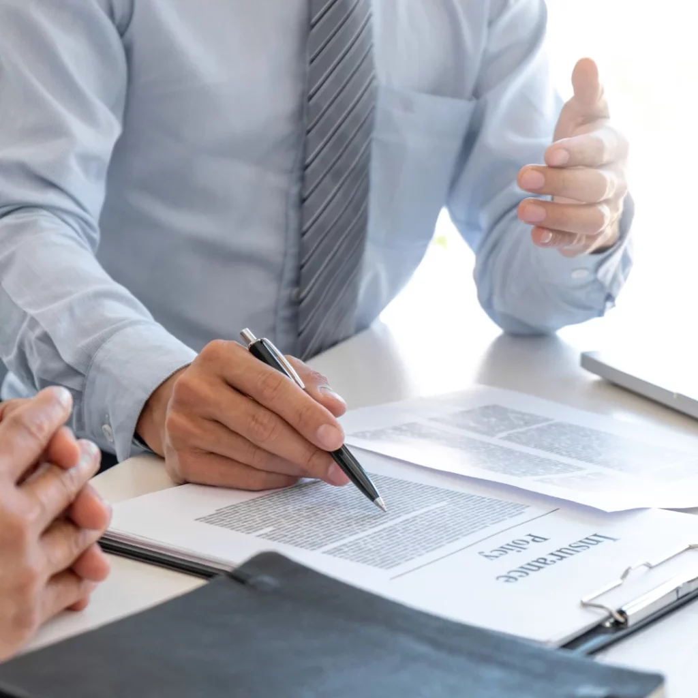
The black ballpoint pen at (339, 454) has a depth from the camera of 81.8 centimeters.
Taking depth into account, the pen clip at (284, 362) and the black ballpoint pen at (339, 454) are 7.4 centimeters apart.
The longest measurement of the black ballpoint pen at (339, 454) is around 12.9 centimeters.
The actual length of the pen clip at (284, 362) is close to 4.0 centimeters.
